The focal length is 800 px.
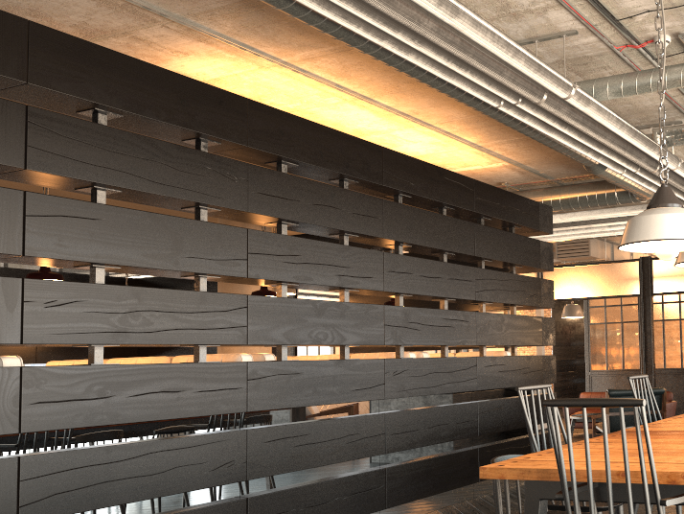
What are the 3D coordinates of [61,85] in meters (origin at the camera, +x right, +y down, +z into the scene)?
(-1.21, -0.78, 4.38)

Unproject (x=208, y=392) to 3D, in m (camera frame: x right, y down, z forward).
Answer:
(-0.68, 0.74, 4.80)

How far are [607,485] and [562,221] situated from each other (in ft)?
22.5

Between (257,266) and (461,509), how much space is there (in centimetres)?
259

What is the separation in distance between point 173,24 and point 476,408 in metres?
3.62

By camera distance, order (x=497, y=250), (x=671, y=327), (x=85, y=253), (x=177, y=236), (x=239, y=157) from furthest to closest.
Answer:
(x=671, y=327), (x=497, y=250), (x=239, y=157), (x=177, y=236), (x=85, y=253)

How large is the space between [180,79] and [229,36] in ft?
1.77

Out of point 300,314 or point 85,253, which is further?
point 300,314

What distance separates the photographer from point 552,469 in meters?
2.56

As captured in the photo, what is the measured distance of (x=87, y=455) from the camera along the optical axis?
4275 mm

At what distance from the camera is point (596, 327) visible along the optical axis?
13.5 metres

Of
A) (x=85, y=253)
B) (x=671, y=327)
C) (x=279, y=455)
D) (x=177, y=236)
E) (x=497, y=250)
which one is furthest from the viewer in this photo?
(x=671, y=327)

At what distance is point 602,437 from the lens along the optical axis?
3.45 metres

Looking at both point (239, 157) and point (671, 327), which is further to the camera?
point (671, 327)

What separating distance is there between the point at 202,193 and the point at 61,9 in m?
1.19

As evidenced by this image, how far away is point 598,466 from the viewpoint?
99.6 inches

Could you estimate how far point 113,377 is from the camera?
4.41m

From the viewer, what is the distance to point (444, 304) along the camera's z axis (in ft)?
22.1

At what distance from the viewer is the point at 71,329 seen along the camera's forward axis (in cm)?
429

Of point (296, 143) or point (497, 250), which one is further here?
point (497, 250)

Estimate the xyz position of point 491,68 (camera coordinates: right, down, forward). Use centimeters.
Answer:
(77, -101, 431)

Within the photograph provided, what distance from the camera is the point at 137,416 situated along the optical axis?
4.48m

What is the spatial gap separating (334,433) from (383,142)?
2888 mm
